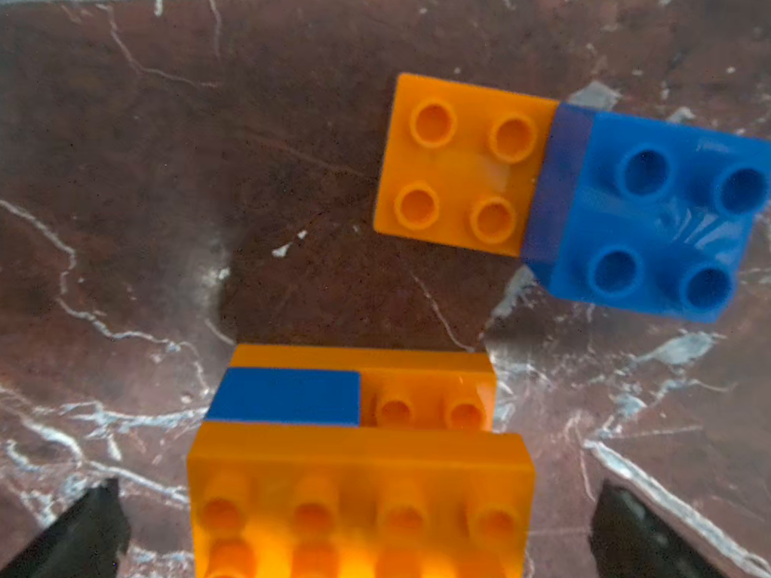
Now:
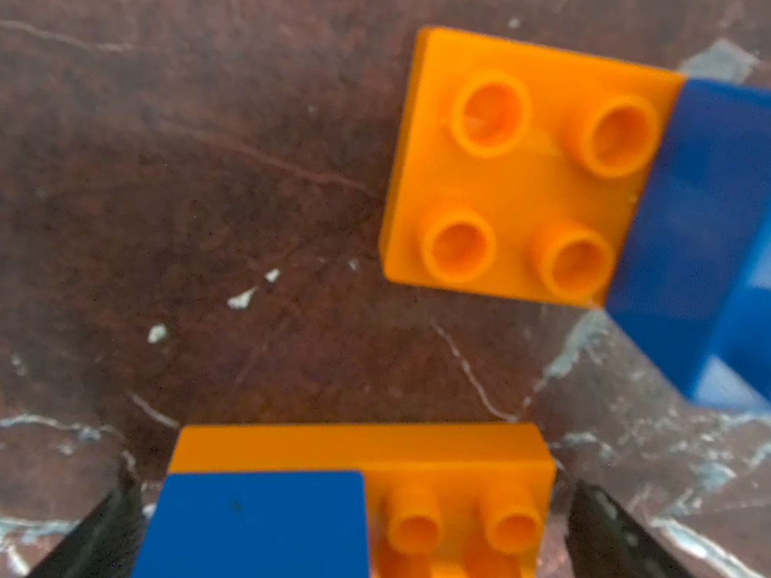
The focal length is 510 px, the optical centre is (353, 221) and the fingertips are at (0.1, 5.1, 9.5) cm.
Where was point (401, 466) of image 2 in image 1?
[386, 370]
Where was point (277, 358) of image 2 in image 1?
[304, 295]
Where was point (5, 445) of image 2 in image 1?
[116, 353]
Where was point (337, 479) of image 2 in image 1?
[341, 374]
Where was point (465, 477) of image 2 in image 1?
[431, 380]
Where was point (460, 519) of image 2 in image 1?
[428, 409]
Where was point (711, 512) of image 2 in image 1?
[630, 437]
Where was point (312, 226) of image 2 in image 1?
[329, 200]
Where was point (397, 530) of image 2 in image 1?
[381, 410]
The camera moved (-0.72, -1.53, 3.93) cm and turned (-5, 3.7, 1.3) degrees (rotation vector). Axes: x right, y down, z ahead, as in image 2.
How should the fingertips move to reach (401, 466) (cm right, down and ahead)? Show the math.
Same point in image 1: (386, 370)
Lens distortion: small
With the camera's turn undone = (386, 370) rotated by (5, -3.7, -1.3) degrees = (355, 322)
Parallax in y = 322 − 466 = -144 px
Pixels from centre = 322 − 221 = 101 px
Depth = (focal length × move down − pixels from centre × move ahead) ÷ parallax = (510 × (-1.53) − 101 × 3.93) ÷ (-144) = (-780.3 − 396.93) ÷ (-144) = -1177.23 ÷ (-144) = 8.2 cm
Right of the camera ≈ 0.8 cm
Down from the camera ≈ 3.7 cm
From the fingertips = (right, down, depth) − fingertips = (0.8, 3.7, 8.2) − (0.1, 5.1, 9.5) = (0.7, -1.4, -1.3) cm
Would the fingertips close on that exact spot? no
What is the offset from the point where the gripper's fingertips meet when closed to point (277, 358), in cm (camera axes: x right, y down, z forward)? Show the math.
Same point in image 1: (304, 295)
Lens distortion: small
With the camera's turn undone = (304, 295) rotated by (5, -3.7, -1.3) degrees = (272, 252)
Parallax in y = 252 − 358 = -106 px
Pixels from centre = 252 − 221 = 31 px
Depth = (focal length × move down − pixels from centre × move ahead) ÷ parallax = (510 × (-1.53) − 31 × 3.93) ÷ (-106) = (-780.3 − 121.83) ÷ (-106) = -902.13 ÷ (-106) = 8.5 cm
Right of the camera ≈ -1.3 cm
Down from the camera ≈ 2.1 cm
From the fingertips = (right, down, depth) − fingertips = (-1.3, 2.1, 8.5) − (0.1, 5.1, 9.5) = (-1.4, -3.0, -1.0) cm
Would the fingertips close on that exact spot? no
